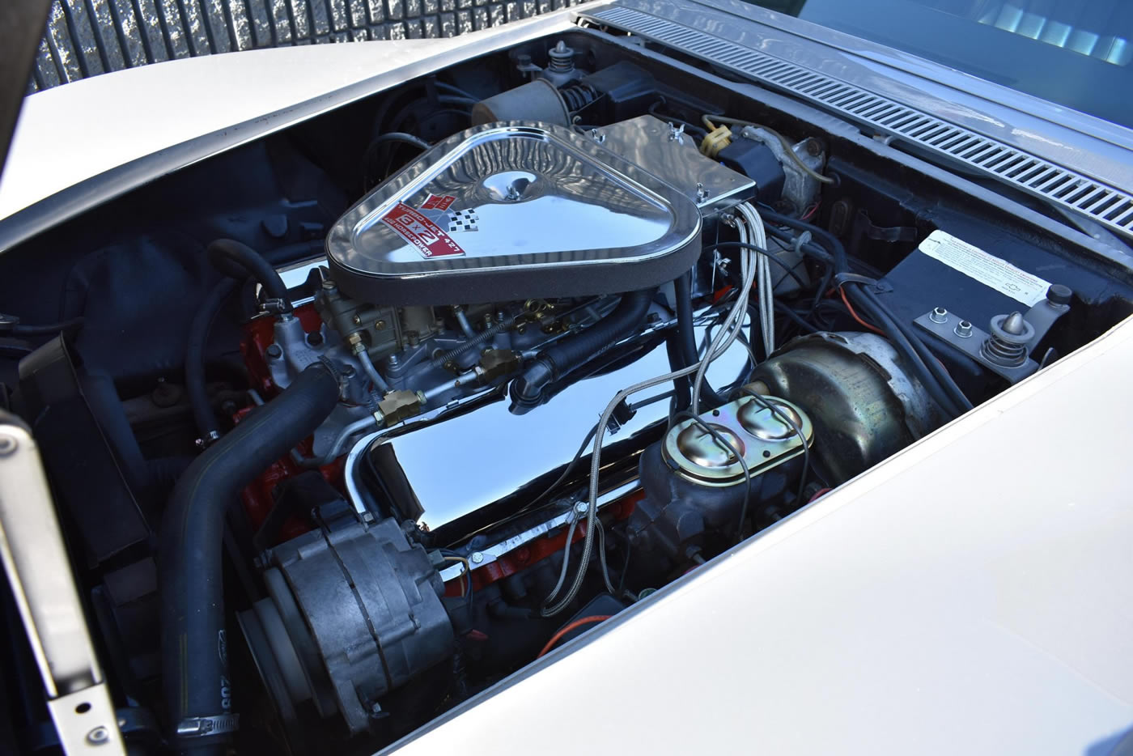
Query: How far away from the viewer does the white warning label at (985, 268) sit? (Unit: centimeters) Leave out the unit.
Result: 128.6
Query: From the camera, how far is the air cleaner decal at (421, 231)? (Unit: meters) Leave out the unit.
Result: 1.240
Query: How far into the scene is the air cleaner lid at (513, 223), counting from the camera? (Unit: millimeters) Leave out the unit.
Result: 1259
